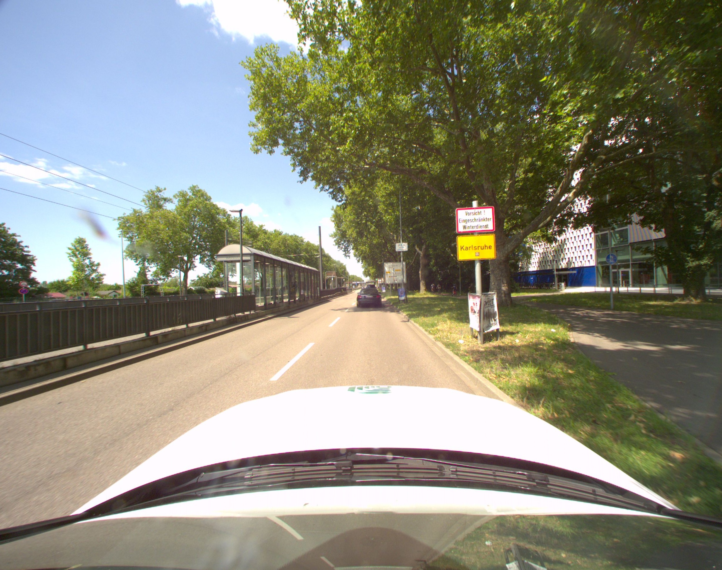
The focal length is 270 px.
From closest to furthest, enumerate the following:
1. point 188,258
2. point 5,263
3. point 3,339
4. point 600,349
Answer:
point 3,339, point 600,349, point 188,258, point 5,263

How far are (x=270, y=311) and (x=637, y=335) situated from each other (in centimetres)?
1459

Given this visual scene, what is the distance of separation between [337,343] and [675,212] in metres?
27.0

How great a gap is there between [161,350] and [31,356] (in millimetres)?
2269

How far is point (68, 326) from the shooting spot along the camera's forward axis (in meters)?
4.97

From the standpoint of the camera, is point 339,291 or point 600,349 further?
point 339,291

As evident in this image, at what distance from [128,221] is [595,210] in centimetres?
5250

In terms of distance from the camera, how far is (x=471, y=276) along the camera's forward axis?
46.1m

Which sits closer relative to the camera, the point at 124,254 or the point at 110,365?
the point at 110,365

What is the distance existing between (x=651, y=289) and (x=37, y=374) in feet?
139

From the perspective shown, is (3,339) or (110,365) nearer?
(3,339)

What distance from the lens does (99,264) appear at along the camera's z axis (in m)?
33.0

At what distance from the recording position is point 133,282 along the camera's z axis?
4099 centimetres

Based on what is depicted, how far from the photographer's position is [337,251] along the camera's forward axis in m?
50.8

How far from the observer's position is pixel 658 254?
1935cm

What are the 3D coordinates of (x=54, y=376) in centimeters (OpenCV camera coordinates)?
(-528, 156, 457)

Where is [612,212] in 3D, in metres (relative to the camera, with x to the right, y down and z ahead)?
(17.43, -4.98, 19.14)

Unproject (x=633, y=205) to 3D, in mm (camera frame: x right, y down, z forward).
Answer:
(18702, -5386, 18879)

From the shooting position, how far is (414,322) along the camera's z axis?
10745 mm

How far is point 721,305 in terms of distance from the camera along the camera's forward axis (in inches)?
583

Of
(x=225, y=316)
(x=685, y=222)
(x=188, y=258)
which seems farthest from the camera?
(x=188, y=258)

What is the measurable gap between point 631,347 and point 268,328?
10836 mm

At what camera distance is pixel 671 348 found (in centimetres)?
602
